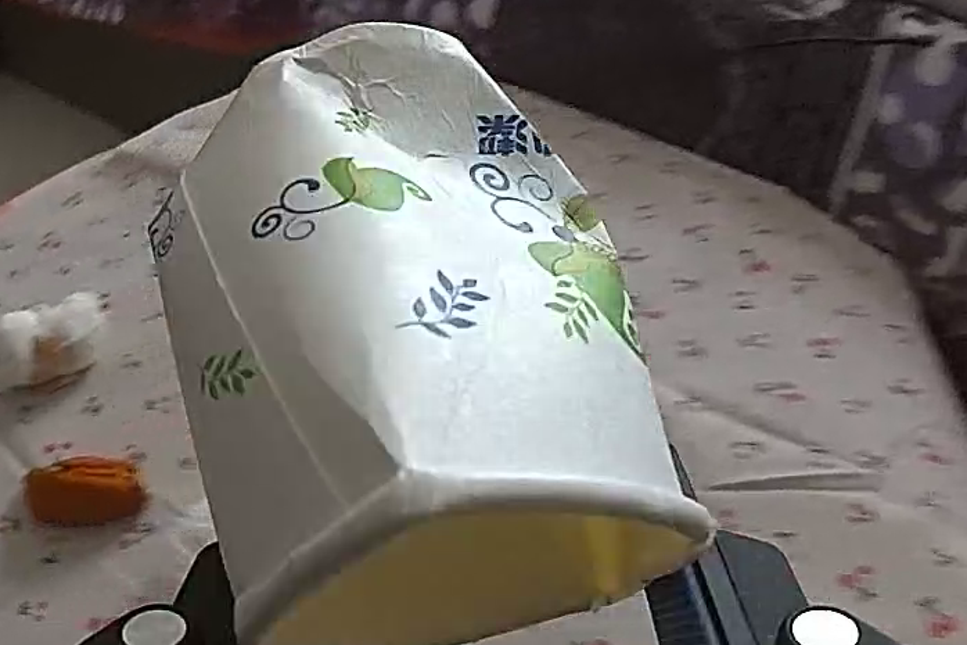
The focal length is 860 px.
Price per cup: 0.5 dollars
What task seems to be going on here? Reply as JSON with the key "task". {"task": "picking up or moving a paper cup with a gripper"}
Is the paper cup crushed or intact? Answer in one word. Crushed
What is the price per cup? The price per cup is 0.5 dollars.
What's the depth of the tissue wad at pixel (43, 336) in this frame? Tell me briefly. From the viewpoint of this photo, the tissue wad at pixel (43, 336) is 36.3 cm away.
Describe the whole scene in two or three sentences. A dented white paper cup with green leaf and swirl prints is close to the camera, with black gripper parts at the bottom edge of the view. Behind it is a pale cloth with small reddish and dark marks, with an orange item and a white fluffy wad on the left. The background is dark, with a purple spotted fabric on the right.
